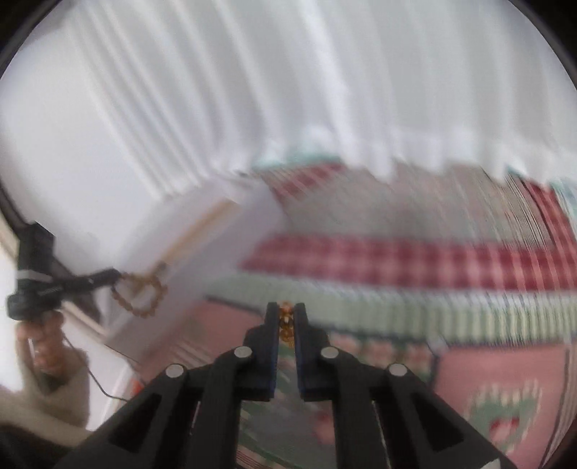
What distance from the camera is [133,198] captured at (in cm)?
101.3

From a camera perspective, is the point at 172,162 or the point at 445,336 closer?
the point at 445,336

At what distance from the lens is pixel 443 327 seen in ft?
0.70

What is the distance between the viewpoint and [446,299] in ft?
0.77

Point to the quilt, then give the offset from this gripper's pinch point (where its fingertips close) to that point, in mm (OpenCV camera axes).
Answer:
[415, 260], offset (198, -19, 167)

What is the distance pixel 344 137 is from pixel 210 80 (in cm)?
44.4

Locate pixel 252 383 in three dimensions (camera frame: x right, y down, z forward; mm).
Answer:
(-12, 48, 68)

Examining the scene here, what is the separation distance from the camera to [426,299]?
0.25m

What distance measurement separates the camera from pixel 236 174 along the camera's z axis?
0.79 metres

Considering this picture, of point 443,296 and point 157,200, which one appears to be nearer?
point 443,296

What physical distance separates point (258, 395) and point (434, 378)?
0.762ft

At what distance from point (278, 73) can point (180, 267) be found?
545mm

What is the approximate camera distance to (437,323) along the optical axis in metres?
0.22

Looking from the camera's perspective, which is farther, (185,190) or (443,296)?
(185,190)

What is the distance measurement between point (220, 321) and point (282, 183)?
42.5 cm

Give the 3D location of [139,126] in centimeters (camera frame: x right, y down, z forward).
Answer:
(-67.6, -56.5, 74.2)

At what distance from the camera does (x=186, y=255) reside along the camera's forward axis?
1.239 feet

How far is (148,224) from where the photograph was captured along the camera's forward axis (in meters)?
1.00
